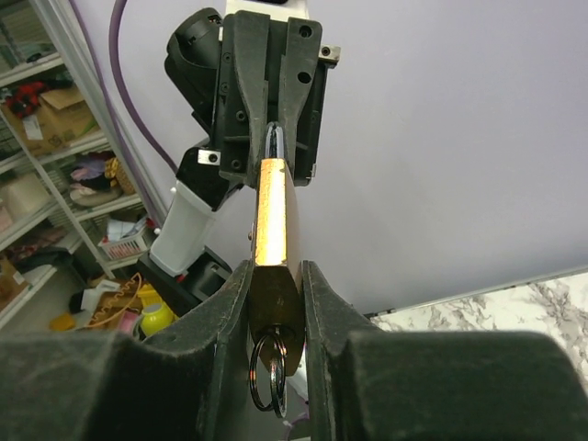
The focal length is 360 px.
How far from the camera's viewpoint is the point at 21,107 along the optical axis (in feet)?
5.889

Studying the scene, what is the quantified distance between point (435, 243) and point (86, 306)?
2.153m

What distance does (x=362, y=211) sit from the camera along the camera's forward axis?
727mm

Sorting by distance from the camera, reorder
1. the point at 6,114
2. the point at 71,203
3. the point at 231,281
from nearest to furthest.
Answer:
the point at 231,281, the point at 6,114, the point at 71,203

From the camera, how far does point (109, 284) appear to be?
2.220 m

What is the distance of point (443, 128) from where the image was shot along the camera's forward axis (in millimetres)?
644

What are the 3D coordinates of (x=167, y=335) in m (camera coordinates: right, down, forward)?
(-0.027, 0.024, 0.076)

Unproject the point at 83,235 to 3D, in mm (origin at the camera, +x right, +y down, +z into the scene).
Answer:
(-1329, 82, 2228)

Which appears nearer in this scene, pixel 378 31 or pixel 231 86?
pixel 231 86

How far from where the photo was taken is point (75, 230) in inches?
94.09

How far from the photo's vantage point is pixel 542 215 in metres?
0.724

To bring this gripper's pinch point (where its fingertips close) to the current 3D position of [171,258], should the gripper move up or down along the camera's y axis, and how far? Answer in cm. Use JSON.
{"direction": "down", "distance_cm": 2.9}

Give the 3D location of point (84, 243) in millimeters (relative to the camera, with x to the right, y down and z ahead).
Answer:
(-1427, 145, 2414)

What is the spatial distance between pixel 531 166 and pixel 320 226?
1.371 ft

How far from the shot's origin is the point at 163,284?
50.1 cm

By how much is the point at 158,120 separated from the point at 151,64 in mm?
91

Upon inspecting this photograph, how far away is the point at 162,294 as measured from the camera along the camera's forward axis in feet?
1.712

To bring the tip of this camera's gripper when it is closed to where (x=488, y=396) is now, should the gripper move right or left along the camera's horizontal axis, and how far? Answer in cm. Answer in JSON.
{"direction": "right", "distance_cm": 2.2}

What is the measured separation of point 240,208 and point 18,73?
1838 millimetres

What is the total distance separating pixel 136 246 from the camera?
2233 millimetres

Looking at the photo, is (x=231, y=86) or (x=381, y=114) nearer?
(x=231, y=86)

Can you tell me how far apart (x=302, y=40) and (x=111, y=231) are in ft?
7.637

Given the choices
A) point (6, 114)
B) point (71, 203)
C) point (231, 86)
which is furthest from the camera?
point (71, 203)

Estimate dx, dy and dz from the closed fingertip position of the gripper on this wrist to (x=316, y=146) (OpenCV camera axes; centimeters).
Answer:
(1.9, -7.0, 9.2)

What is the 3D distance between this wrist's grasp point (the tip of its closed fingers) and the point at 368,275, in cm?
68.0

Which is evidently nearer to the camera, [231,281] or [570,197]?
[231,281]

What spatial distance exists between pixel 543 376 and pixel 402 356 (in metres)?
0.012
